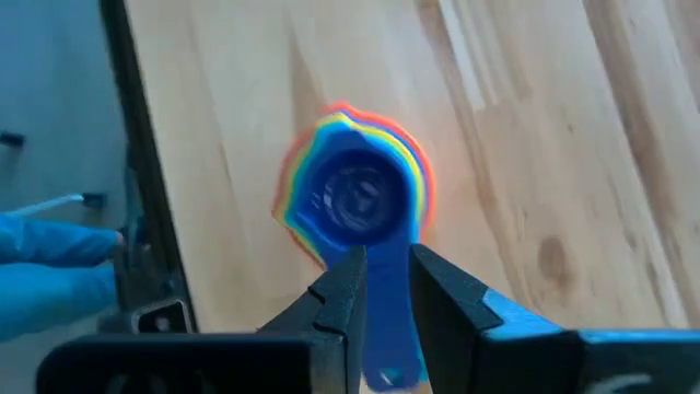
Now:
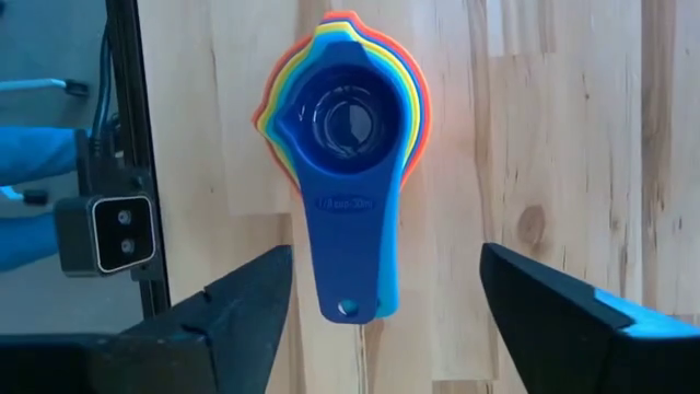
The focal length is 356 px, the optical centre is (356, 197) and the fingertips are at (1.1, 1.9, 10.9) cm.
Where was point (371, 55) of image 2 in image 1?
[369, 138]
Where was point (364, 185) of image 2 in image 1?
[385, 254]
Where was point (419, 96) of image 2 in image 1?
[418, 163]
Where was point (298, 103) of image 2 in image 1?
[311, 191]
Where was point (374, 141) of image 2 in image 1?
[386, 211]
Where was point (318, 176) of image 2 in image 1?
[341, 254]
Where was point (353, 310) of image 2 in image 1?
[398, 377]
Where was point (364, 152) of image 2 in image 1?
[379, 223]
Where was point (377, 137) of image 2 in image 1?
[388, 207]
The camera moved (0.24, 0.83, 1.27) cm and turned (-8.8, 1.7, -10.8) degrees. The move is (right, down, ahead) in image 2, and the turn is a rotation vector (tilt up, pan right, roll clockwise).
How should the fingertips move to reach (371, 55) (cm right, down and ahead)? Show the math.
Same point in image 1: (369, 138)
Lens distortion: small
Corrected for the turn = (369, 138) rotated by (8.8, -1.7, 10.8) degrees = (375, 83)
Disparity in y = 83 - 55 = 28 px
Pixels from centre = 83 - 197 = -114 px
Depth = (focal length * move down - pixels from centre * move ahead) / disparity = (356 * 0.83 - (-114) * 1.27) / 28 = (295.48 - (-144.78)) / 28 = 440.26 / 28 = 15.7 cm
Right of the camera = (x - centre x) * depth / focal length = (371 - 356) * 15.7 / 356 = 0.7 cm
Down from the camera = (y - centre y) * depth / focal length = (55 - 197) * 15.7 / 356 = -6.3 cm
From the fingertips = (right, down, depth) - fingertips = (0.7, -6.3, 15.7) - (1.1, 1.9, 10.9) = (-0.4, -8.2, 4.8) cm
Between the fingers? no
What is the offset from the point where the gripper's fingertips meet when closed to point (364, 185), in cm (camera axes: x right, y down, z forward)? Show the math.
Same point in image 1: (385, 254)
Lens distortion: small
Corrected for the turn = (385, 254) rotated by (8.8, -1.7, 10.8) degrees = (368, 202)
Disparity in y = 202 - 185 = 17 px
Pixels from centre = 202 - 197 = 5 px
Depth = (focal length * move down - pixels from centre * move ahead) / disparity = (356 * 0.83 - 5 * 1.27) / 17 = (295.48 - 6.35) / 17 = 289.13 / 17 = 17.0 cm
Right of the camera = (x - centre x) * depth / focal length = (364 - 356) * 17.0 / 356 = 0.4 cm
Down from the camera = (y - centre y) * depth / focal length = (185 - 197) * 17.0 / 356 = -0.6 cm
From the fingertips = (right, down, depth) - fingertips = (0.4, -0.6, 17.0) - (1.1, 1.9, 10.9) = (-0.7, -2.5, 6.1) cm
Between the fingers? no
